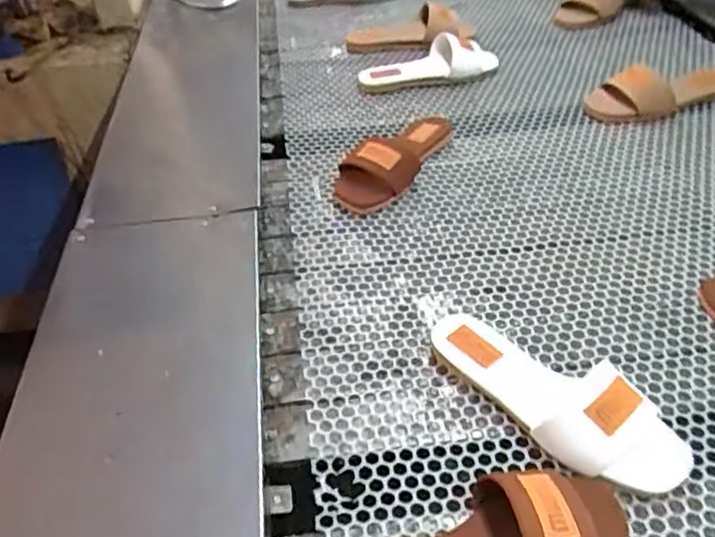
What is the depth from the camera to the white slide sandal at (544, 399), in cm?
59.6
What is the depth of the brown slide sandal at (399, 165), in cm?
92.3
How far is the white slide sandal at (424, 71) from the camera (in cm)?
113.8
